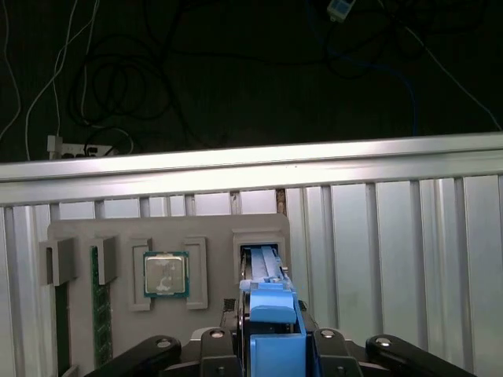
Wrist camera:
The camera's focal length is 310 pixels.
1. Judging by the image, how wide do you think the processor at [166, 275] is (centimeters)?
3.7 cm
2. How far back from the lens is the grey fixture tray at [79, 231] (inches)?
10.4 in
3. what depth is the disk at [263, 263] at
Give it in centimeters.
18.5 cm
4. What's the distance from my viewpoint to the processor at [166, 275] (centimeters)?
25.1 cm
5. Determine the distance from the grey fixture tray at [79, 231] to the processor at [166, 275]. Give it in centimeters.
8.5 cm
